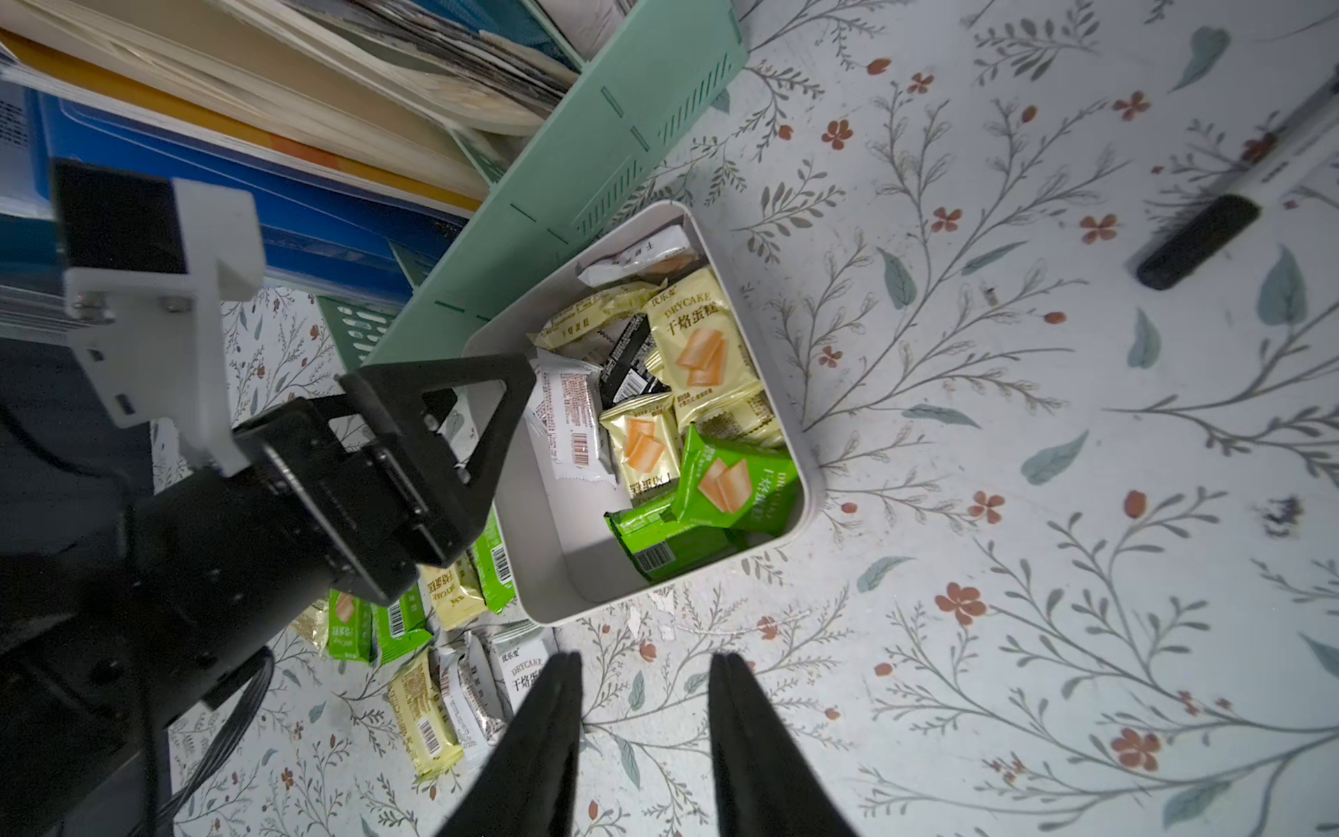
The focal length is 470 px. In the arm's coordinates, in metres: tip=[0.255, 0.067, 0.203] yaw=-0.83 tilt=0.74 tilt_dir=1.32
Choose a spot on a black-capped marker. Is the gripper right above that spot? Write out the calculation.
Black-capped marker: pixel (1195, 239)
Spot straight below the gripper: (805, 547)
Offset right in the image ≈ 0.169 m
Offset up in the image ≈ 0.133 m
Image right, in the arm's axes = (cos(yaw), sin(yaw)) = (cos(-0.83), sin(-0.83)) = (0.675, -0.738)
Image up, in the arm's axes = (-sin(yaw), cos(yaw)) = (0.738, 0.675)
Move = offset right * image right + offset up * image up = 0.169 * (0.675, -0.738) + 0.133 * (0.738, 0.675) = (0.212, -0.035) m
New position = tip + move = (0.255, 0.067) + (0.212, -0.035) = (0.467, 0.032) m
Distance to move = sqrt(0.212^2 + (-0.035)^2) = 0.215 m
Lined up (within 0.02 m)? 0.215 >= 0.02, so no
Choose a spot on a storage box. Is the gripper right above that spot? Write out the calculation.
Storage box: pixel (551, 578)
Spot straight below the gripper: (805, 547)
Offset right in the image ≈ -0.163 m
Offset up in the image ≈ -0.027 m
Image right, in the arm's axes = (cos(yaw), sin(yaw)) = (cos(-0.83), sin(-0.83)) = (0.675, -0.738)
Image up, in the arm's axes = (-sin(yaw), cos(yaw)) = (0.738, 0.675)
Move = offset right * image right + offset up * image up = -0.163 * (0.675, -0.738) + (-0.027) * (0.738, 0.675) = (-0.130, 0.102) m
New position = tip + move = (0.255, 0.067) + (-0.130, 0.102) = (0.125, 0.169) m
Distance to move = sqrt((-0.130)^2 + 0.102^2) = 0.165 m
Lined up (within 0.02 m)? 0.165 >= 0.02, so no
